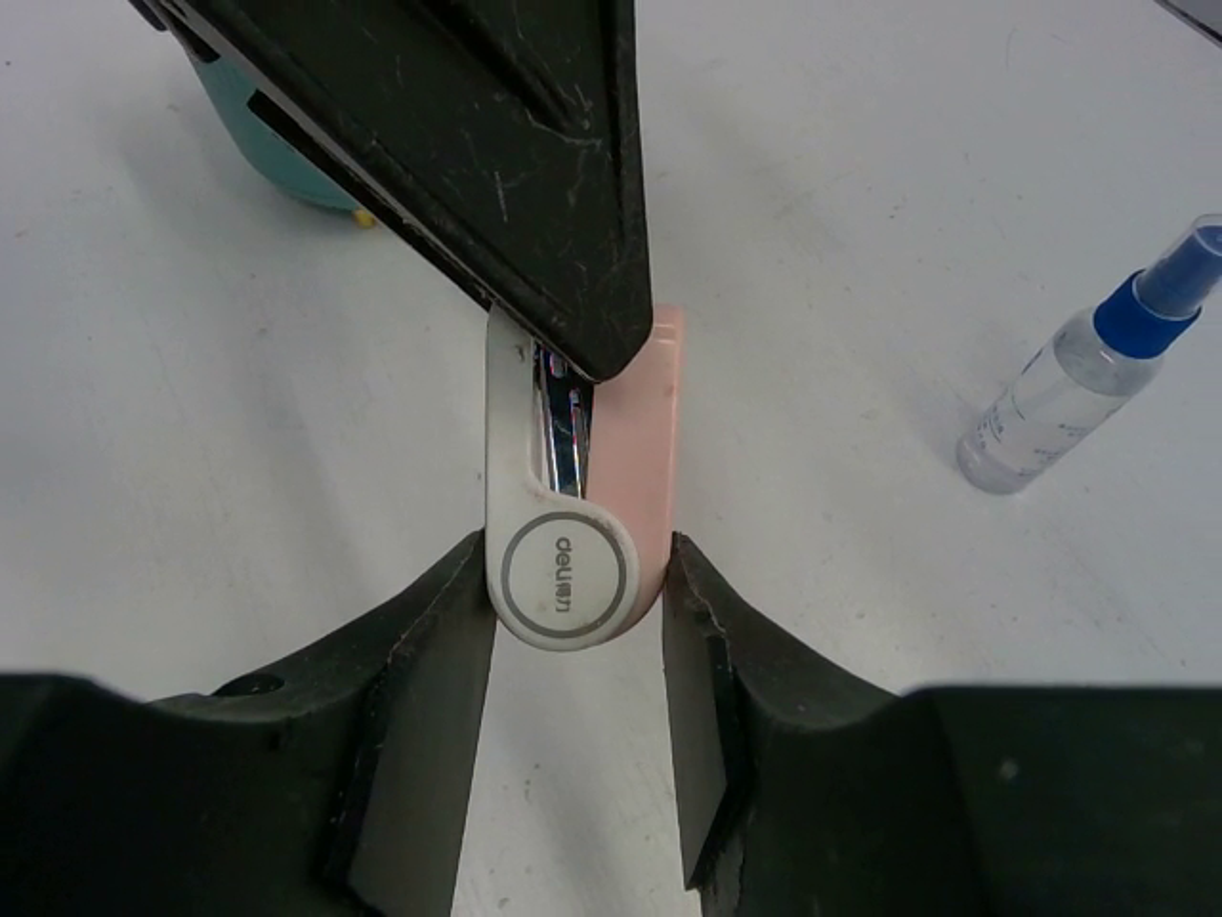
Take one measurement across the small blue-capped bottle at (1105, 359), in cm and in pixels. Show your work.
Actual span ≈ 3.2 cm
Opposite edges: (1070, 319), (1136, 394)
Span in the image = √((1136 − 1070)² + (394 − 319)²) = 100 px
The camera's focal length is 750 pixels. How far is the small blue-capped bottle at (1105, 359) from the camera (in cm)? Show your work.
Distance = focal length × actual span ÷ span in the image = 750 × 3.2 ÷ 100 = 24.0 cm
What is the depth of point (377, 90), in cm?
8.8
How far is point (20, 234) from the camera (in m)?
0.359
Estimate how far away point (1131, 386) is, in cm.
23.6
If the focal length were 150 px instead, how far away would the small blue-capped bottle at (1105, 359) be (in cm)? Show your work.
Distance = focal length × actual span ÷ span in the image = 150 × 3.2 ÷ 100 = 4.8 cm
